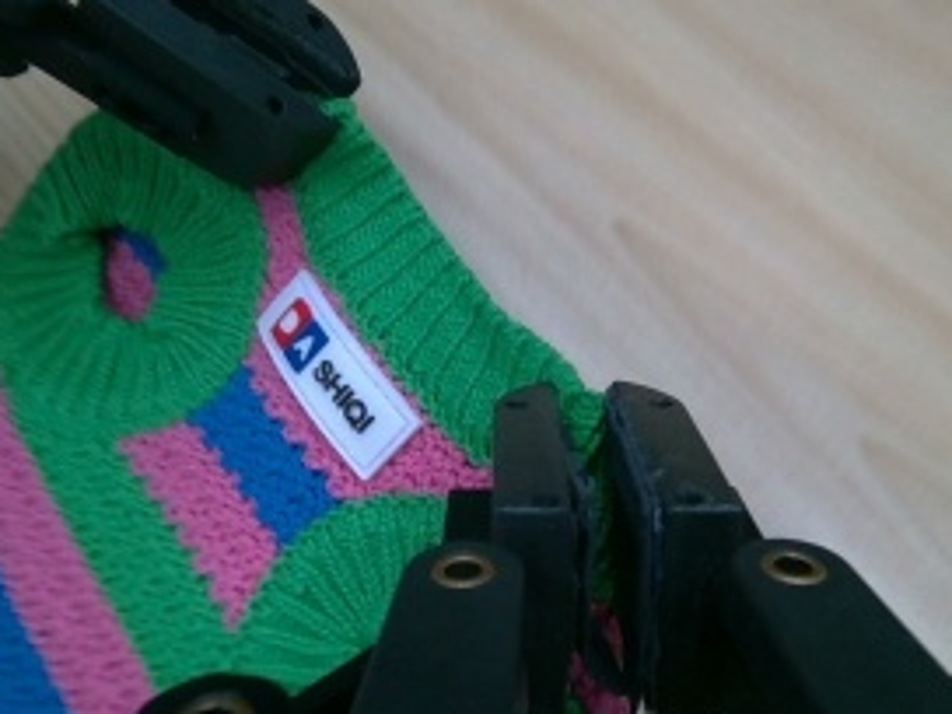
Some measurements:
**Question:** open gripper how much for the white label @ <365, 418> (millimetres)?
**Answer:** 15 millimetres

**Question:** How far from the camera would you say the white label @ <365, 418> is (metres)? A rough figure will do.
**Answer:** 0.13 metres

